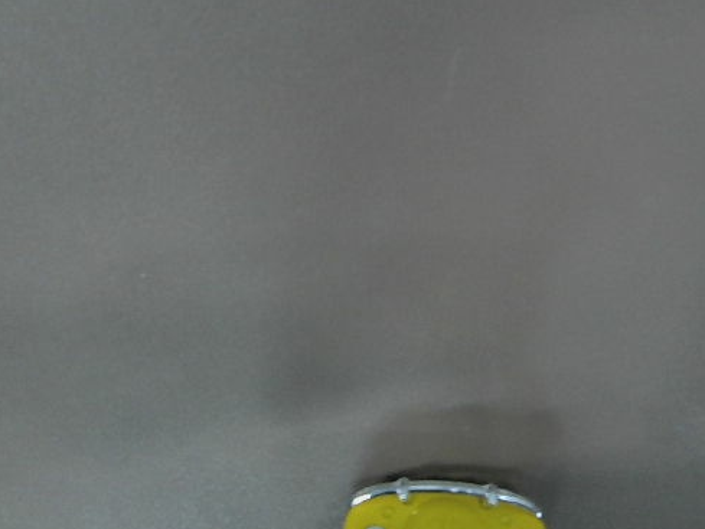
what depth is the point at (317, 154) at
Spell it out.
thirteen centimetres
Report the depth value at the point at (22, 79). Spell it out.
thirteen centimetres
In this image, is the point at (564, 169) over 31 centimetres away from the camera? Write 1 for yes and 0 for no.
0
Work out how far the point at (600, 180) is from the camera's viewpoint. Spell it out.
thirteen centimetres
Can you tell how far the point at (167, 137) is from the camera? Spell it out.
thirteen centimetres
